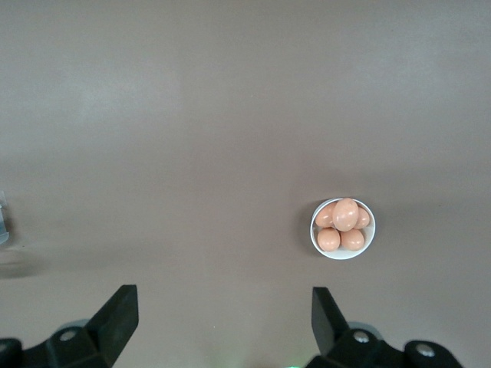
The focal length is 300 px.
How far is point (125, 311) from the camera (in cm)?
13.5
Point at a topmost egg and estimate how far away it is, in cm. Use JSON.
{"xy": [345, 212], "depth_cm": 52.5}
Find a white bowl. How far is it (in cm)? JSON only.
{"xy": [341, 253], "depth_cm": 57.4}
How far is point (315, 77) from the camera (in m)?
0.532
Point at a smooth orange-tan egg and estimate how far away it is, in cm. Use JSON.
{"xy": [327, 237], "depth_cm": 55.2}
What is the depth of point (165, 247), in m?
0.603
